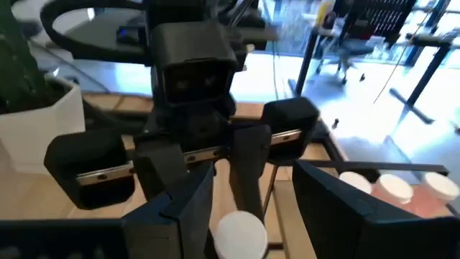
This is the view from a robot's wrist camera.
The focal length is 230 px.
Find: distance between gripper tips and the bottle at (436, 191). Give it in mm. Answer: 192 millimeters.
